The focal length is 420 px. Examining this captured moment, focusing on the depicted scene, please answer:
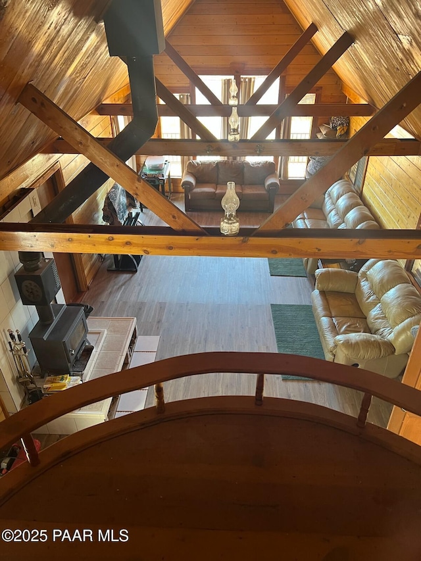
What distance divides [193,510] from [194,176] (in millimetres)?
8199

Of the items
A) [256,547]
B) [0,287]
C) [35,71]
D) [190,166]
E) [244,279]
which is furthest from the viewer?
[190,166]

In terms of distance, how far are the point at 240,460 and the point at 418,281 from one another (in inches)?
169

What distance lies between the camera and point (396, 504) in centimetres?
152

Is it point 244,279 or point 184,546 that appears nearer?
point 184,546

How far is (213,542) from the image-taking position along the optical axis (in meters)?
1.43

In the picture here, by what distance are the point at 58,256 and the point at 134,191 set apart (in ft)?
10.3

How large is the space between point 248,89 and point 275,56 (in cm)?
83

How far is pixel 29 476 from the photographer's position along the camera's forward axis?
1.58 meters

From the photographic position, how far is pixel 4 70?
2260mm

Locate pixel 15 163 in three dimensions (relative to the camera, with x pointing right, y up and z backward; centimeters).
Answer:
(-180, 108, -389)

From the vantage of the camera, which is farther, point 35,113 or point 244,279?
point 244,279

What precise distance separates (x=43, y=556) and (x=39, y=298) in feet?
10.3

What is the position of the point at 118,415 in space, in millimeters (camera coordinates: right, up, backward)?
(-1008, -1471, -4594)

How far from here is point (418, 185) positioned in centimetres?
527

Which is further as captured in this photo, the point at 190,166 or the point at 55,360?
the point at 190,166

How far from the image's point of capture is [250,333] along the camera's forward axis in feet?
19.0

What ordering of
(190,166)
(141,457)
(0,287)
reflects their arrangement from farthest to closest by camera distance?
(190,166) > (0,287) > (141,457)

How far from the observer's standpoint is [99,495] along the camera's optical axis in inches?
60.9

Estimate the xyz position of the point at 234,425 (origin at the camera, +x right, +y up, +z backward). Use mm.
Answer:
(101, -610, -1775)

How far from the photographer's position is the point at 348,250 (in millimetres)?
3055

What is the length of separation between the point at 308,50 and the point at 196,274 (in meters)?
5.22

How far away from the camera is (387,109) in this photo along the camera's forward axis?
262 centimetres
